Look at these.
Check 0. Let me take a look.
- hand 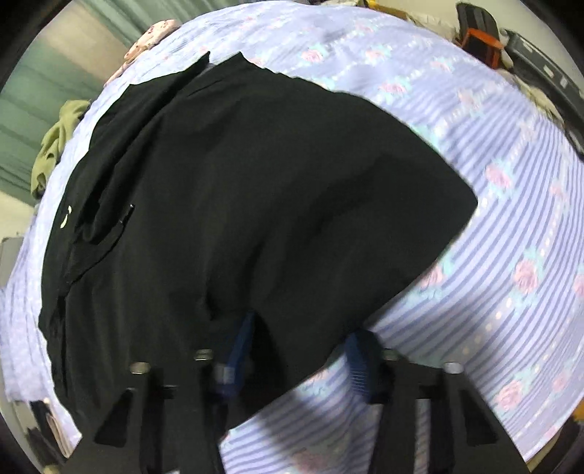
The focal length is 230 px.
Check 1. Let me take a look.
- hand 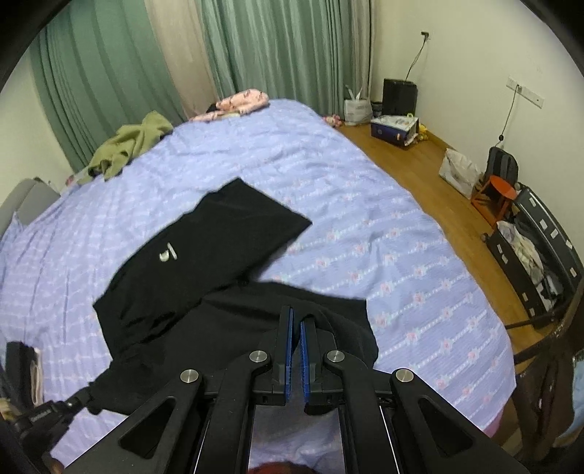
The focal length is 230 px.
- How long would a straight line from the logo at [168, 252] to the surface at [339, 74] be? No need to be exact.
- 219 cm
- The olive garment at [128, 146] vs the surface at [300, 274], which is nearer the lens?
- The surface at [300, 274]
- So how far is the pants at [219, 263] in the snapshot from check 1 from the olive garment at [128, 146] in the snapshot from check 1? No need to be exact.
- 101 cm
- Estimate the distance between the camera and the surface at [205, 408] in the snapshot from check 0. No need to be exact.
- 5 cm
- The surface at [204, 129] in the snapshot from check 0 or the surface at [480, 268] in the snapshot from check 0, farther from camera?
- The surface at [204, 129] in the snapshot from check 0
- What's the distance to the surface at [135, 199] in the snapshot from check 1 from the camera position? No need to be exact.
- 60 cm
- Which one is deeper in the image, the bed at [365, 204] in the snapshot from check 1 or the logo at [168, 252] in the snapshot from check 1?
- The bed
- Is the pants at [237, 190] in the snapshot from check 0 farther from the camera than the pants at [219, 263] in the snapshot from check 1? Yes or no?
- No
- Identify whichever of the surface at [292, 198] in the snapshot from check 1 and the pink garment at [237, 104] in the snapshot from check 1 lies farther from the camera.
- The pink garment at [237, 104] in the snapshot from check 1
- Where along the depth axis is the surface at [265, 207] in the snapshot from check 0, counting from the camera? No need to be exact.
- 11 cm
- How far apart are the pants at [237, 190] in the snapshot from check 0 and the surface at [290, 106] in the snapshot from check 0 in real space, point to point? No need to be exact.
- 7 cm
